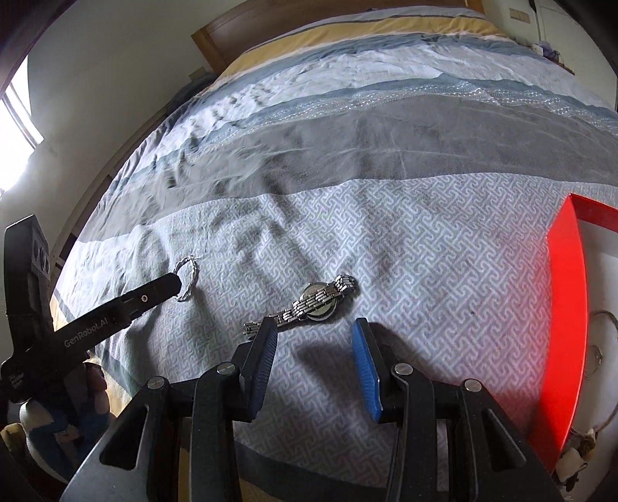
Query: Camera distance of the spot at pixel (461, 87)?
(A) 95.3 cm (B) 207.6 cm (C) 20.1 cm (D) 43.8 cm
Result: C
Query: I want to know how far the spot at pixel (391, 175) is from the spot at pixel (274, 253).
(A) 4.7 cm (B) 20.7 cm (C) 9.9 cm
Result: C
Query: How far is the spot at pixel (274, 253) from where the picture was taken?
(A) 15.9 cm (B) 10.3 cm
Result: A
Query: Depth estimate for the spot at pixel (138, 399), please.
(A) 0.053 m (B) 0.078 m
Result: A
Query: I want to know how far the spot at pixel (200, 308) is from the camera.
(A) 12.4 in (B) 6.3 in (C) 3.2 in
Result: B
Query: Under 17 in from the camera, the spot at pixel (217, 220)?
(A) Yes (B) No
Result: A
